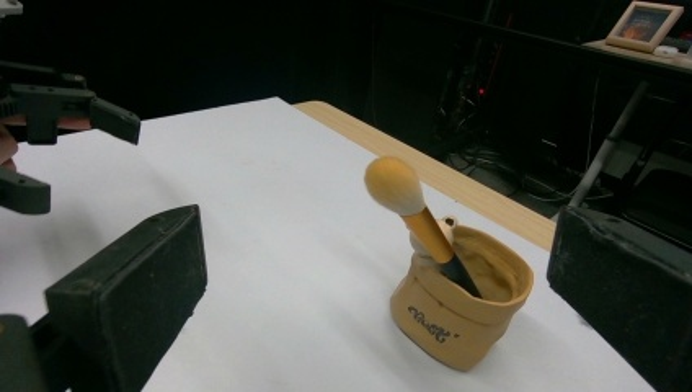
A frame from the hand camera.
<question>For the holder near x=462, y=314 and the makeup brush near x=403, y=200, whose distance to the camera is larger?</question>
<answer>The holder.</answer>
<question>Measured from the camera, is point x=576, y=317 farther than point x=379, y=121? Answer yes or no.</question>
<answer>No.</answer>
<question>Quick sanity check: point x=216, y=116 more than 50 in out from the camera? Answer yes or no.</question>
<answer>No.</answer>
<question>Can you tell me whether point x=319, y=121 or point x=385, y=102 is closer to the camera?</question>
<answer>Point x=319, y=121.</answer>
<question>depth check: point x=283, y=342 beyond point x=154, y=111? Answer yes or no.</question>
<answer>No.</answer>
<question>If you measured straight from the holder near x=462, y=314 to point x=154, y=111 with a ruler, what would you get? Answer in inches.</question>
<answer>46.8 in.</answer>
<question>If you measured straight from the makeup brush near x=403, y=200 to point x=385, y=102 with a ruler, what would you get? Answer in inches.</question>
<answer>62.6 in.</answer>
